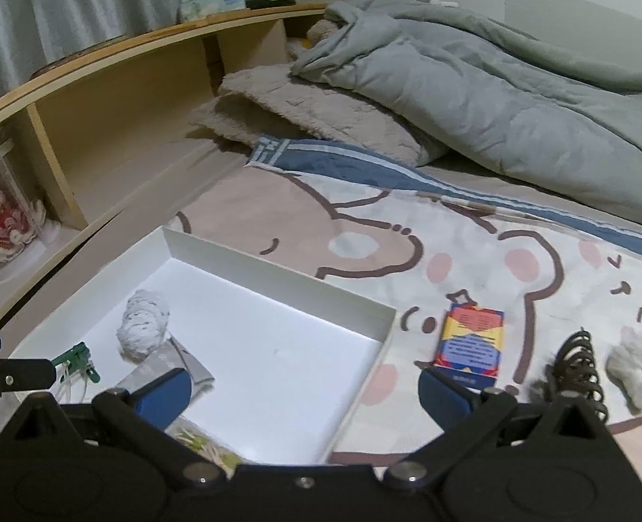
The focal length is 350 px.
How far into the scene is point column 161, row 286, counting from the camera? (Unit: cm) 40.6
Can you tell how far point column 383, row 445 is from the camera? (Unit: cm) 24.9
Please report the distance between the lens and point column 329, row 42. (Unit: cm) 53.2
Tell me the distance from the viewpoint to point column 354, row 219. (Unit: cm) 48.4
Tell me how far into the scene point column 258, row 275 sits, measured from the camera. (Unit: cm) 37.6
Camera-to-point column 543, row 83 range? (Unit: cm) 55.5
